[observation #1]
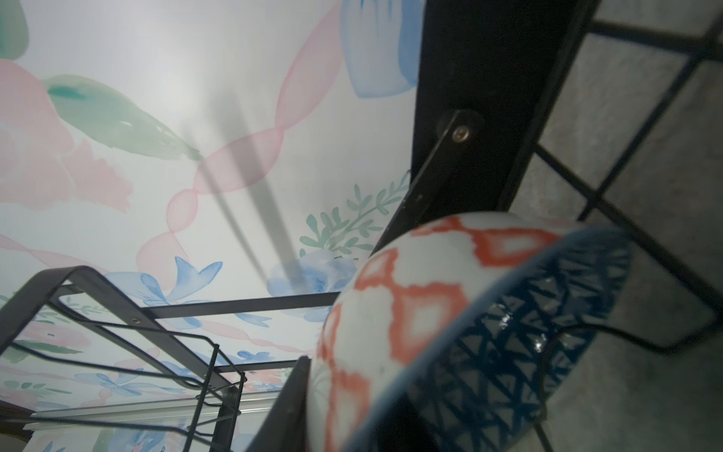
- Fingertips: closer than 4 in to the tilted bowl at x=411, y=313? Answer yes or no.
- Yes
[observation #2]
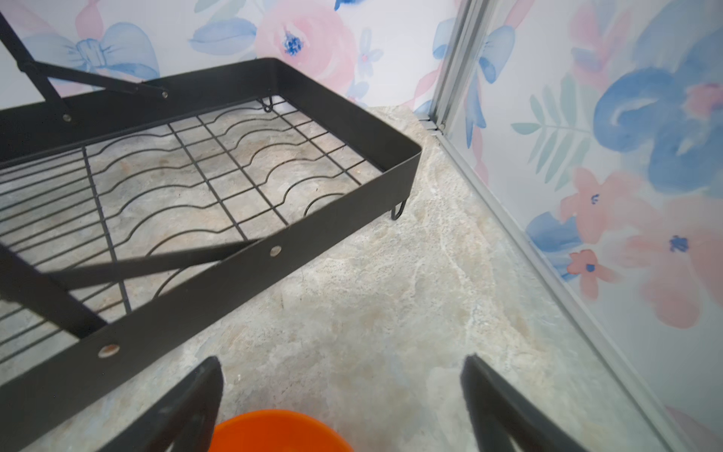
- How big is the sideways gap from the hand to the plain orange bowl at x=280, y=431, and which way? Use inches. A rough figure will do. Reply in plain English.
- In the left-right direction, the plain orange bowl at x=280, y=431 is displaced from the claw by 1 in to the left.
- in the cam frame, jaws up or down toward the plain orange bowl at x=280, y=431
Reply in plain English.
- In image space, the end effector points at the plain orange bowl at x=280, y=431 after moving down.
